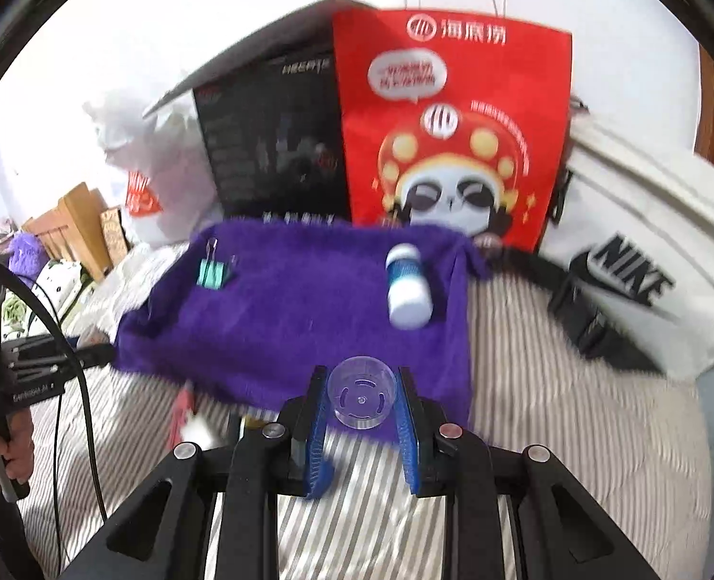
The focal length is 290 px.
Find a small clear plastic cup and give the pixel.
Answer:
(362, 396)

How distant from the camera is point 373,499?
15.7 centimetres

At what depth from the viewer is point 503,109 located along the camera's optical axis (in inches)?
8.41

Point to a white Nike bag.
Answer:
[643, 272]

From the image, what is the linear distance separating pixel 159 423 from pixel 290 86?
36.7 cm

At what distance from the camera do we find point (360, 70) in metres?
0.23

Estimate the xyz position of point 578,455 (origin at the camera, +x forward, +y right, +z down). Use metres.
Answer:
(0.150, 0.170, 0.126)

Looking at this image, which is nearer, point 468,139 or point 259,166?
point 468,139

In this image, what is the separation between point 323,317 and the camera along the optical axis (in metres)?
0.27

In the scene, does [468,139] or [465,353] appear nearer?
[465,353]

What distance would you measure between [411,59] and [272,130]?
184 mm

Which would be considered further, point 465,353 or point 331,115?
point 331,115

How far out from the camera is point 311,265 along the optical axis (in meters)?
0.33

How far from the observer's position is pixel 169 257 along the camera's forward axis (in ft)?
1.31

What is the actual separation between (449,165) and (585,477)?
0.31 m

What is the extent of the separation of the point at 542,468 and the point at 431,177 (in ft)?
0.92

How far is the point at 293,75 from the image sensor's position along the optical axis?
0.25 meters

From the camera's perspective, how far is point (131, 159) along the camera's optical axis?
0.28m

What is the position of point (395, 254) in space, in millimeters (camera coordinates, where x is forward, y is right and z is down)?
(282, 37, -35)
